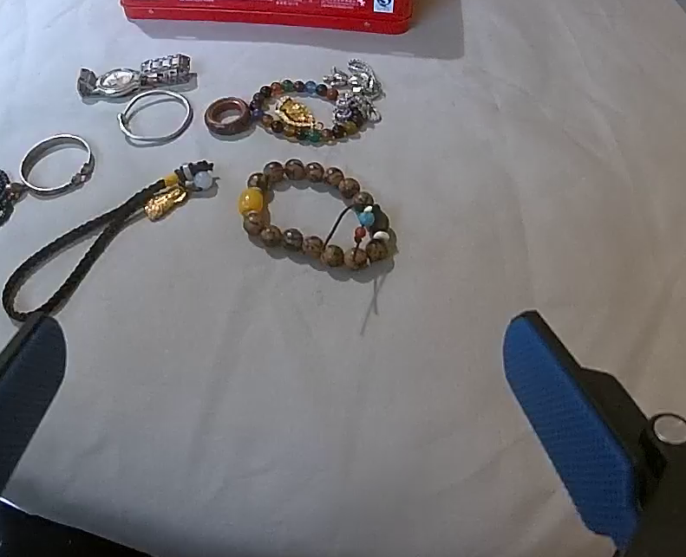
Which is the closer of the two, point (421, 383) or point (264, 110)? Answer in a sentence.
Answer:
I'd say point (421, 383).
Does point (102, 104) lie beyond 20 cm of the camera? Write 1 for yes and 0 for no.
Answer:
1
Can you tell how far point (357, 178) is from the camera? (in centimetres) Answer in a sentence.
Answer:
I'd estimate 30 cm.
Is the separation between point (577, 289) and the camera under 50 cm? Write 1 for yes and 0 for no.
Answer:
1
